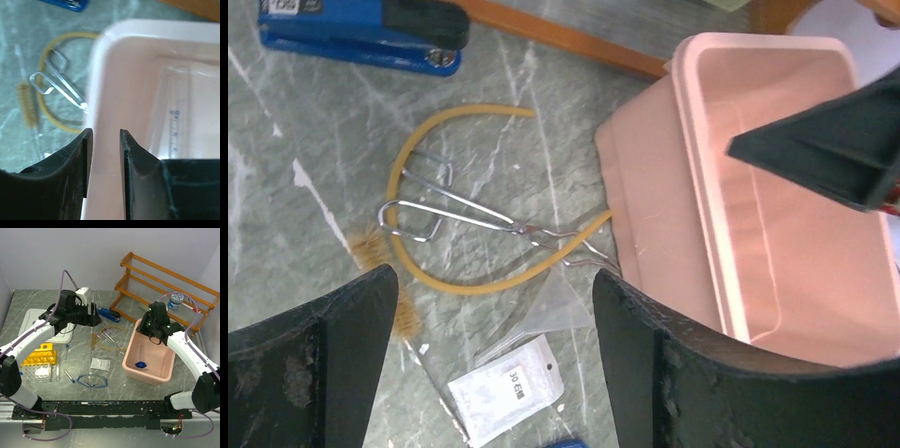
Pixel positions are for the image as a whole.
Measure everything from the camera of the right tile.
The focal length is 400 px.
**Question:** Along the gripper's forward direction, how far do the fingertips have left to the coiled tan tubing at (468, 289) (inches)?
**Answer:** 3.5 in

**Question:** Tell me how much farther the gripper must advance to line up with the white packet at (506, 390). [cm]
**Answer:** 2.8 cm

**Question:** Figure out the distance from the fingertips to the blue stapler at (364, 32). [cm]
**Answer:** 23.3 cm

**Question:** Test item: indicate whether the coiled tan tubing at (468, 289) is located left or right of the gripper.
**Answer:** left

